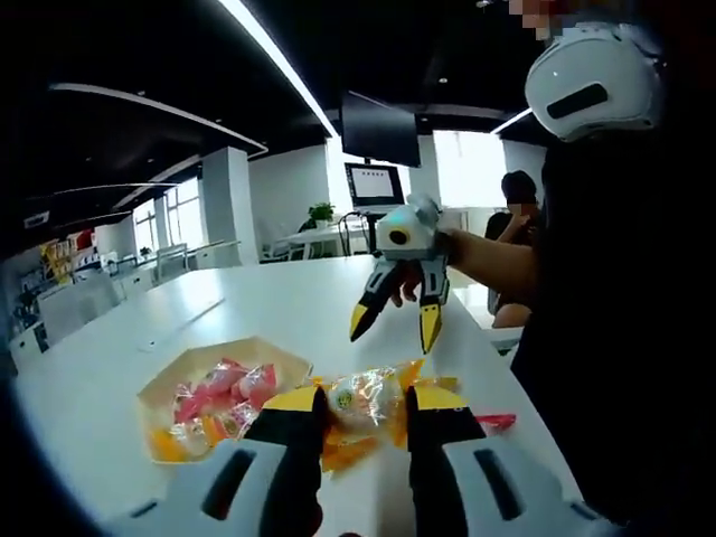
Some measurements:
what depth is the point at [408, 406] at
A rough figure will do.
~0.09 m.
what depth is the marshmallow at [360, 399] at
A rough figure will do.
~0.09 m.
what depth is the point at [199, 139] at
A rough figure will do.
~2.74 m.
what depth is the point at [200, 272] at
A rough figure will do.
~0.98 m.
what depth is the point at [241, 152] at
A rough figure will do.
~3.48 m.
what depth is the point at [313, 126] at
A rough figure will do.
~3.65 m.
